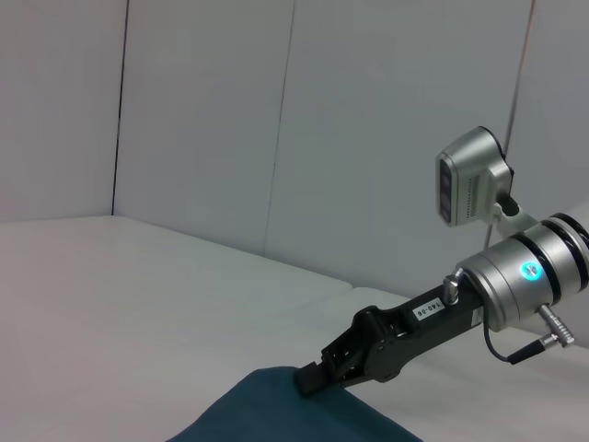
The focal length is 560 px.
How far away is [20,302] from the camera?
0.653 meters

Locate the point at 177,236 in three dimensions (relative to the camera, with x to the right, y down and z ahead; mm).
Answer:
(-223, 23, 1122)

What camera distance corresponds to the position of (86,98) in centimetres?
113.0

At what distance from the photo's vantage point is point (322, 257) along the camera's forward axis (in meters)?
0.993

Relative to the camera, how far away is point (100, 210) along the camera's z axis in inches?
47.66

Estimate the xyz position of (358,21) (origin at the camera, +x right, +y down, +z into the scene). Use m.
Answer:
(0.114, -0.332, 0.921)

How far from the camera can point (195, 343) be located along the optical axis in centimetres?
59.7

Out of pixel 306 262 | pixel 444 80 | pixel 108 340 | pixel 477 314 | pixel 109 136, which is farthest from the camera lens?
pixel 109 136

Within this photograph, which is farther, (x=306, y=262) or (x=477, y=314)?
(x=306, y=262)

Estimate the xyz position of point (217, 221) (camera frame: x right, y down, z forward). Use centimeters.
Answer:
(-14.0, -0.7, 110.7)

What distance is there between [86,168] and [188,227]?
0.244 metres

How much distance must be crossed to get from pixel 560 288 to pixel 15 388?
442 millimetres

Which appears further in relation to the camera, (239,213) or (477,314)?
(239,213)

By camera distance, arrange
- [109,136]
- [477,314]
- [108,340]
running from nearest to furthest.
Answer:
[477,314], [108,340], [109,136]

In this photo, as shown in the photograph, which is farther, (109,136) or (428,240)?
(109,136)

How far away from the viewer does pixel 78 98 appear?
1.113m

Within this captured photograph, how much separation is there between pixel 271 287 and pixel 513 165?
397 millimetres

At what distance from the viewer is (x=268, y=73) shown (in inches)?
40.06

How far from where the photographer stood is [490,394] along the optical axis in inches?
23.01

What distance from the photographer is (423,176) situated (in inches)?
34.94

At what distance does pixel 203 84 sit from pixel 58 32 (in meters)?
0.278

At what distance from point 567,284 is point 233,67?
30.41 inches

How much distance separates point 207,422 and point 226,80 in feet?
2.519
